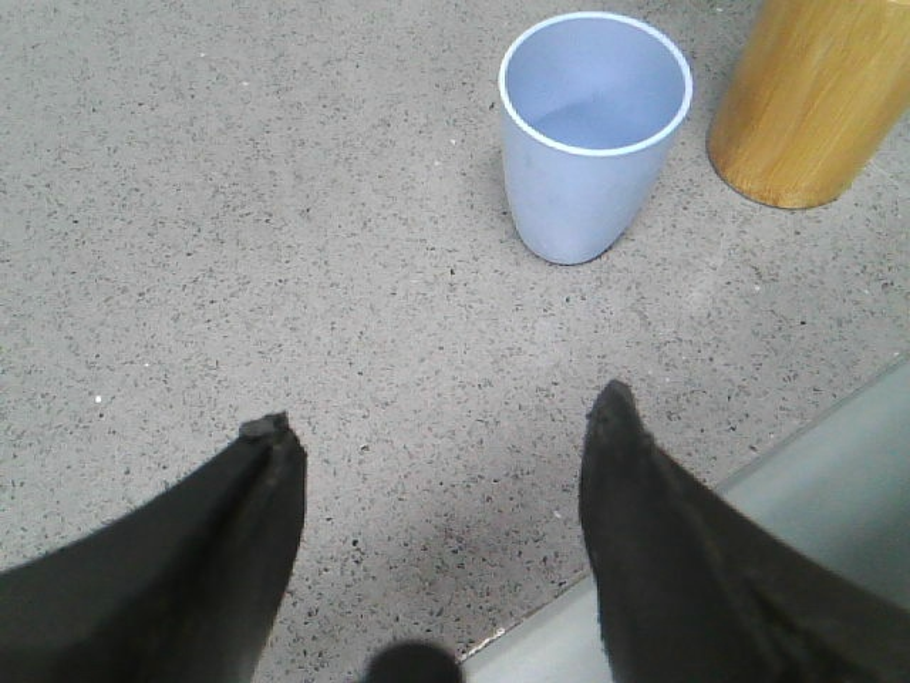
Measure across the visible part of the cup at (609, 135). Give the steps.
True size ≈ 6.8 cm
Endpoints: (503, 142), (674, 132)
Size in pixels = √((674 − 503)² + (142 − 132)²) = 171 px
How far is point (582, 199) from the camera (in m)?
0.298
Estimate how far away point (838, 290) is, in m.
0.355
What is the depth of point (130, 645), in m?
0.064
